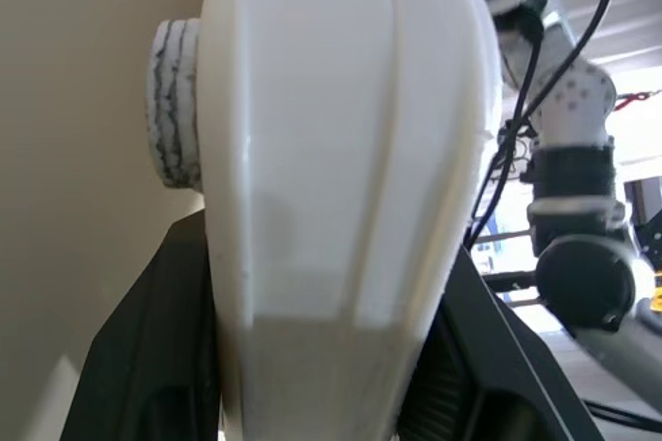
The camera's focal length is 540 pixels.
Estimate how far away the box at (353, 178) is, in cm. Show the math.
True size ≈ 2.8 cm
Edge pixels: (202, 178), (478, 178)
Size in the image = 478 − 202 = 276 px
Depth = focal length × true size ÷ size in the image = 540 × 2.8 ÷ 276 = 5.5 cm
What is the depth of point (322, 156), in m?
0.05
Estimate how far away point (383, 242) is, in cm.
5.5
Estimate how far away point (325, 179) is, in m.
0.05
